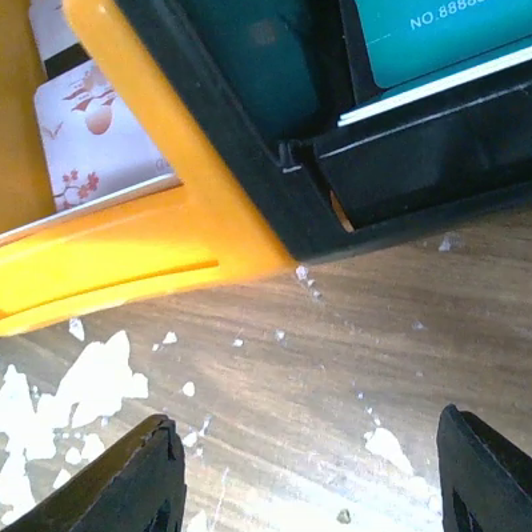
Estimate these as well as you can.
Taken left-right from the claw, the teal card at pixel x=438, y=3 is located 0.030 meters to the right.
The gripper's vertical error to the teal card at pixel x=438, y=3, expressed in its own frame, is 0.073 meters up.
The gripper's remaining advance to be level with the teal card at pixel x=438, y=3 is 0.067 meters.
